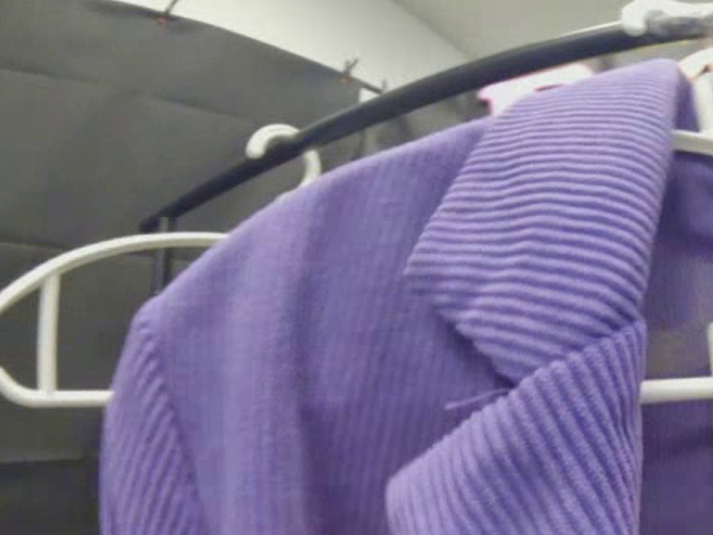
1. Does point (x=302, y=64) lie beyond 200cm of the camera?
No.
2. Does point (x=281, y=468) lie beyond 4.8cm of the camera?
Yes.
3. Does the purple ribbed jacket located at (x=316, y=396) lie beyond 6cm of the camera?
Yes.
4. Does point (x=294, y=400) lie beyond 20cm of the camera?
No.
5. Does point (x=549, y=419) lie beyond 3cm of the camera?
Yes.
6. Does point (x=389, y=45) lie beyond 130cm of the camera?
Yes.
